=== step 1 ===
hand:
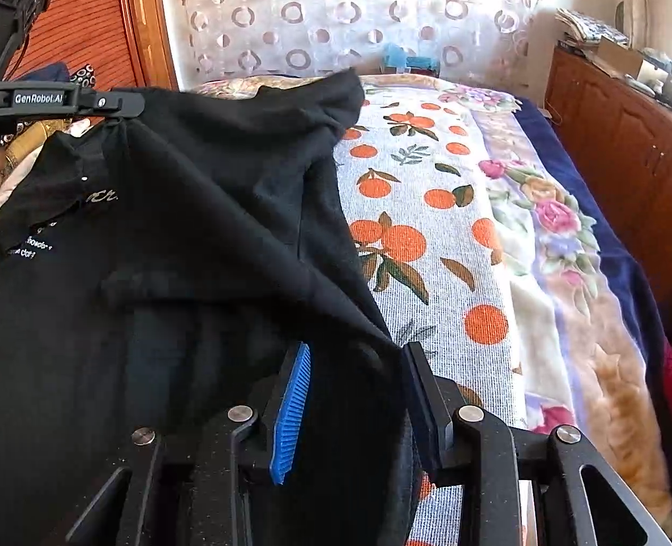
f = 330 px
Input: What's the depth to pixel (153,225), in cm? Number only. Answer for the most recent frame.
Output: 17.5
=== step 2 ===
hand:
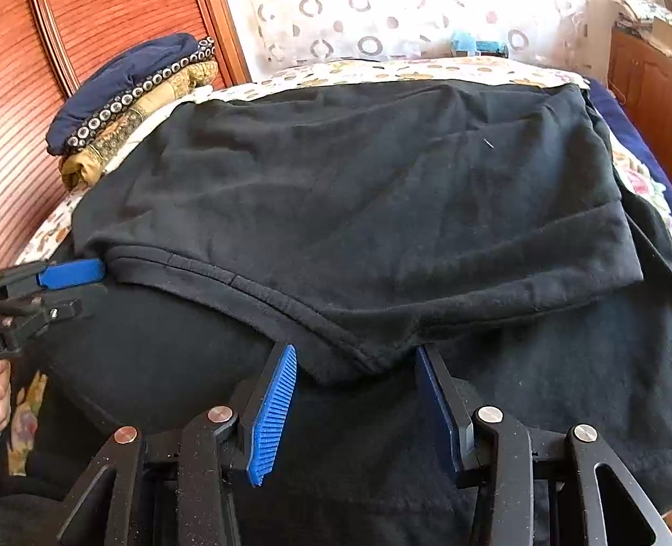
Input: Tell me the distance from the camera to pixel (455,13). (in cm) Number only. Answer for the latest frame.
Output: 140.7
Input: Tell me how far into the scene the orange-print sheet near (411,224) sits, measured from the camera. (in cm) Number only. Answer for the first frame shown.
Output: 19.8
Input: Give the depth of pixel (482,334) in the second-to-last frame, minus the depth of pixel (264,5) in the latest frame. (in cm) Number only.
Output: -150.0
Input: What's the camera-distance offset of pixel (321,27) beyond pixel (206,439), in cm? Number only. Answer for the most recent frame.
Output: 164.1
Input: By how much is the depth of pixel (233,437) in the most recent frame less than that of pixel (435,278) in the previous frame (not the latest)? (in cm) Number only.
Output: 9.6
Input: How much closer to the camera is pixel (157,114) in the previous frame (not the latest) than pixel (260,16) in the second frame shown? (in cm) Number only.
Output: 150.6
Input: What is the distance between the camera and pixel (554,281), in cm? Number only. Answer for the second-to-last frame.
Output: 48.3
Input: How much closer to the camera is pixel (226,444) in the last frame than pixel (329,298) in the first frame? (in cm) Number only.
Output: 7.4
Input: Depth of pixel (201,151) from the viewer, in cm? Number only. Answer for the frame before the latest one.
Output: 20.4
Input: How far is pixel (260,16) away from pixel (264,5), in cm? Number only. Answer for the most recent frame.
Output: 8.6
